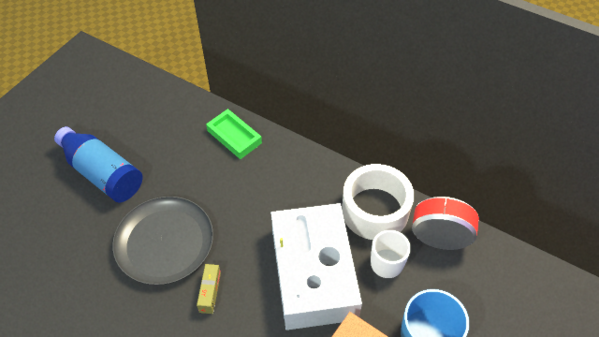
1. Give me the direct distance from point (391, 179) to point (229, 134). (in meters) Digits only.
0.265
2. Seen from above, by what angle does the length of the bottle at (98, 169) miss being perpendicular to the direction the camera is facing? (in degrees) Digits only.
39
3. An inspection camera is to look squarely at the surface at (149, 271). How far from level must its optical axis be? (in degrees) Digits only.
88
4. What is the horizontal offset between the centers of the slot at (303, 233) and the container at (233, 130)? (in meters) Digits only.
0.230
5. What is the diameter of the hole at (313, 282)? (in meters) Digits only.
0.019
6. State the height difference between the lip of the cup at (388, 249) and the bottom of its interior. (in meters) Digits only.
0.045
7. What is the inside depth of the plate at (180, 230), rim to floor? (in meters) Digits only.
0.012
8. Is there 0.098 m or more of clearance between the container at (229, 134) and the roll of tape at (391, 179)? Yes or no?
Yes.
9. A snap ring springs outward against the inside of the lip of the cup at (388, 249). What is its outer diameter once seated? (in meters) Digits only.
0.043
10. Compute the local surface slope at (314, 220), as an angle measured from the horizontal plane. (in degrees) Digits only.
0
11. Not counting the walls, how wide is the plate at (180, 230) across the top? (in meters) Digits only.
0.135
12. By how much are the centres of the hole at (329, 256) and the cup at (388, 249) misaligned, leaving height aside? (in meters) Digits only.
0.083
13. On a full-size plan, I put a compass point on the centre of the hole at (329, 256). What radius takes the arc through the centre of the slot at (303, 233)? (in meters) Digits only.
0.047
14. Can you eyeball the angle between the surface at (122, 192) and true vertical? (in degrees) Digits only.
0
